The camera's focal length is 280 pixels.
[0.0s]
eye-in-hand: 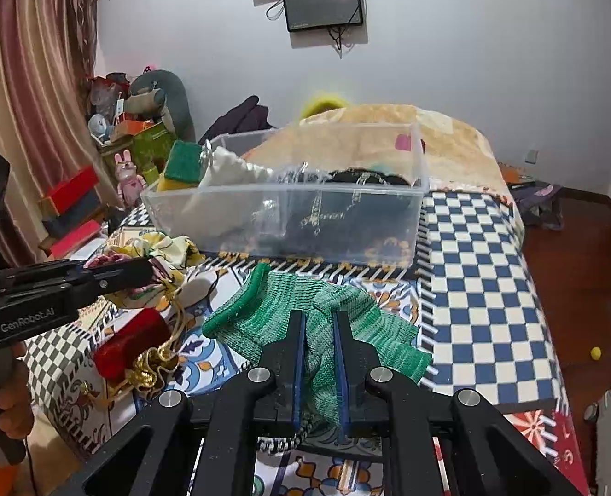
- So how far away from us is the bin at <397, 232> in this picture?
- 0.196m
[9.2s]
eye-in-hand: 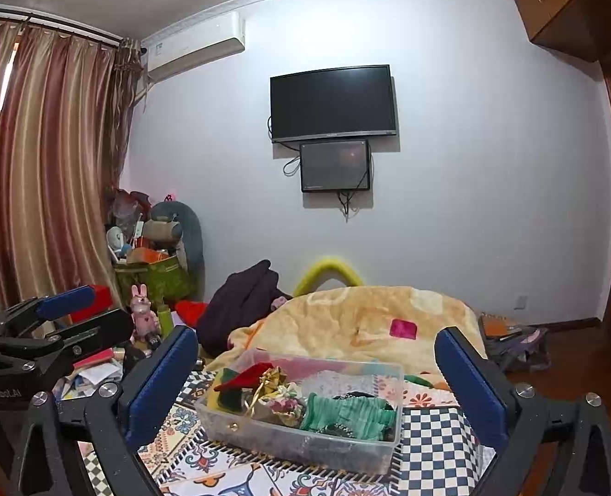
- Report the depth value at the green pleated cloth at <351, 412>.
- 0.290m
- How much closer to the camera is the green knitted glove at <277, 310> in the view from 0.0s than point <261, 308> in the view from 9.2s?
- 0.909m
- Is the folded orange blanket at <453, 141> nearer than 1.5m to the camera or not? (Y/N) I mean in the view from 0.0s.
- Y
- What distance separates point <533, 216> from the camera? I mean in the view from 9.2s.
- 1.333m
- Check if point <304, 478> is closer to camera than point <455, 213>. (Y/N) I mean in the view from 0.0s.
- Y
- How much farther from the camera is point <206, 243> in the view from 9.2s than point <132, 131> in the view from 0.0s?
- 0.610m
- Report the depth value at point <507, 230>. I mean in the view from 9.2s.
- 1.403m
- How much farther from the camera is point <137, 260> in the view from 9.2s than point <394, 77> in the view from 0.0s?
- 0.243m
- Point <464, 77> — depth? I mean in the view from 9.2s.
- 1.286m
